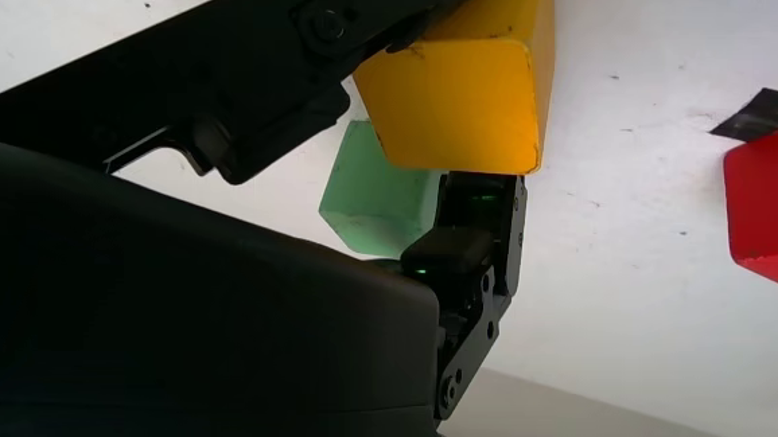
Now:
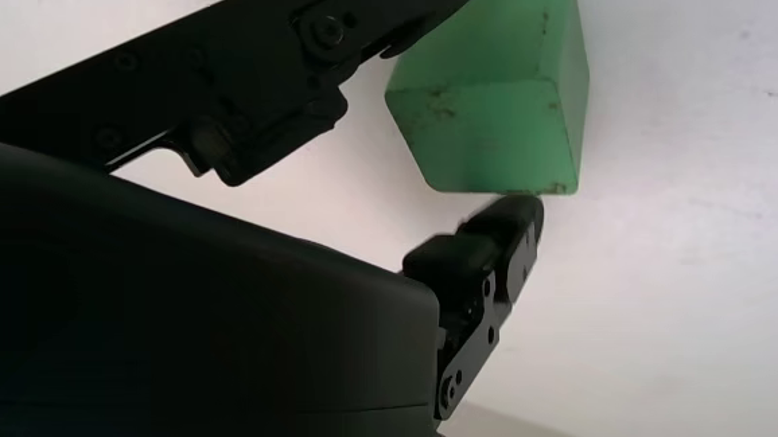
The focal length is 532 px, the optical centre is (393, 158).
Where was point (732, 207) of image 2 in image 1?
[563, 248]
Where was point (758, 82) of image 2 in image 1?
[562, 190]
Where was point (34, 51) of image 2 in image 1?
hidden
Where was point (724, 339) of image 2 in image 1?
[576, 318]
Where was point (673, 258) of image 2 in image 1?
[532, 272]
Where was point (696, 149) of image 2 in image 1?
[533, 217]
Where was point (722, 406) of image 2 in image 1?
[584, 357]
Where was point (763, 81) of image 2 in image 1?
[564, 190]
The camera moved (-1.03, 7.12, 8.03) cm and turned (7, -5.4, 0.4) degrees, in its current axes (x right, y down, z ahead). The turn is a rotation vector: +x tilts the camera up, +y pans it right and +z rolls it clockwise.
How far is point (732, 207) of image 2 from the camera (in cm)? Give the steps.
Match in image 1: (563, 248)
Lens distortion: small
Without the rotation = (563, 248) rotated by (-7, 5.4, -0.4) degrees = (627, 320)
Disparity in y = 320 − 207 = 113 px
Pixels from centre = 320 − 158 = 162 px
Depth = (focal length × move down − pixels from centre × move ahead) / disparity = (532 × 7.12 − 162 × 8.03) / 113 = (3787.84 − 1300.86) / 113 = 2486.98 / 113 = 22.0 cm
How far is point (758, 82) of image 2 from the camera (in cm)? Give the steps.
Match in image 1: (562, 190)
Lens distortion: small
Without the rotation = (562, 190) rotated by (-7, 5.4, -0.4) degrees = (623, 257)
Disparity in y = 257 − 82 = 175 px
Pixels from centre = 257 − 158 = 99 px
Depth = (focal length × move down − pixels from centre × move ahead) / disparity = (532 × 7.12 − 99 × 8.03) / 175 = (3787.84 − 794.97) / 175 = 2992.87 / 175 = 17.1 cm
